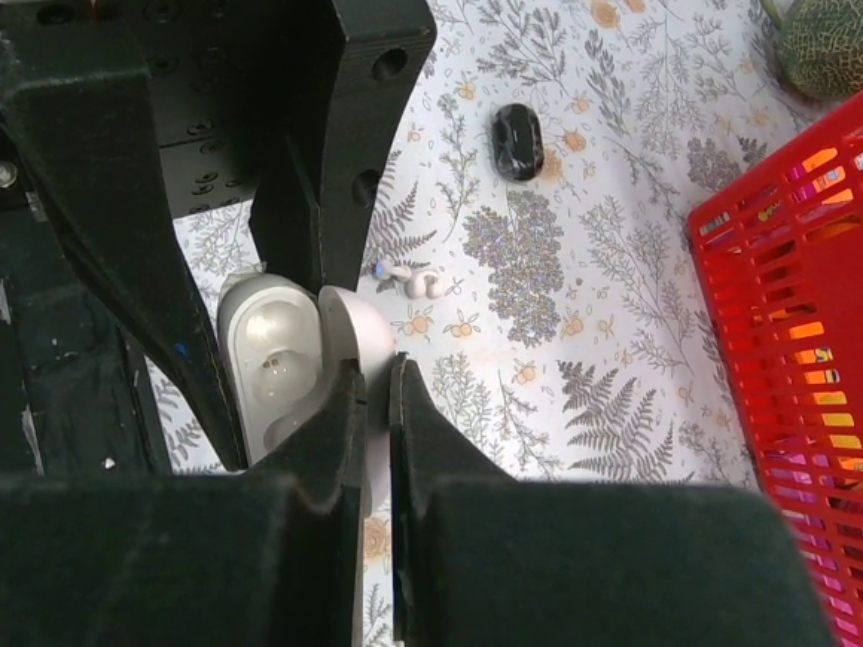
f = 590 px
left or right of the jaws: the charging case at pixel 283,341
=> left
